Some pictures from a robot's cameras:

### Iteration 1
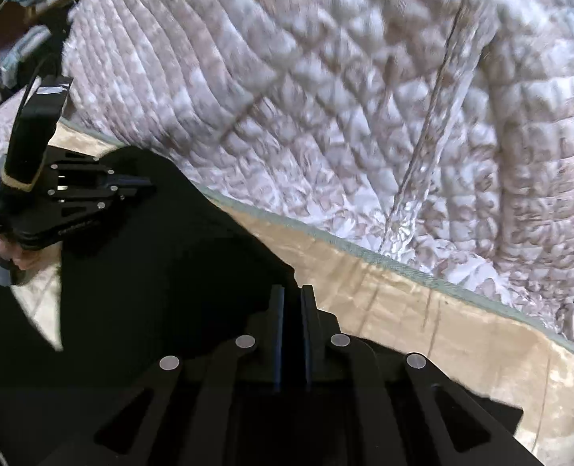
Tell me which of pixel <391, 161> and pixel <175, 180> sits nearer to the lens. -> pixel <391, 161>
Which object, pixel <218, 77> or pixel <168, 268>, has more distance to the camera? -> pixel <218, 77>
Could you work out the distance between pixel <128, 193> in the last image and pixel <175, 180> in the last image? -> roughly 2.2 inches

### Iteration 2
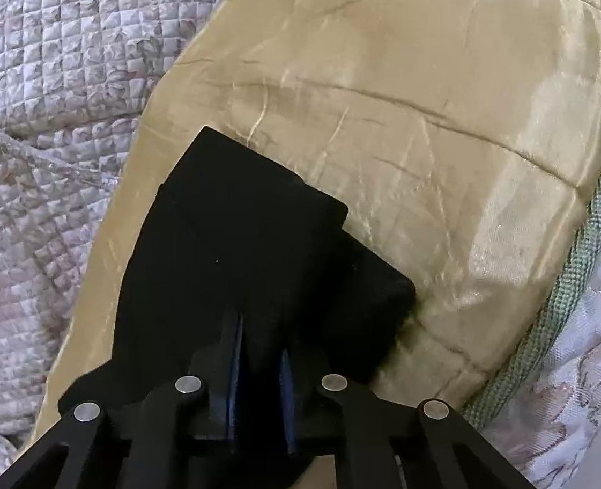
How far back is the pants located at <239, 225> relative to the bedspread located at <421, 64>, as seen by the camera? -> roughly 1.2 inches
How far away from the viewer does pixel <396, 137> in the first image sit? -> roughly 7.5 inches
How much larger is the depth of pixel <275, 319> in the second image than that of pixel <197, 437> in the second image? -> roughly 1.7 inches
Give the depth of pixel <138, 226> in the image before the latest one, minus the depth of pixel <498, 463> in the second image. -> 5.7 inches
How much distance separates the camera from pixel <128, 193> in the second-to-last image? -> roughly 8.1 inches
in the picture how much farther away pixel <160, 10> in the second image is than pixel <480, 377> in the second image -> roughly 12.6 inches
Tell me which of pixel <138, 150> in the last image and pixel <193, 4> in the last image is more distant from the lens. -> pixel <193, 4> in the last image
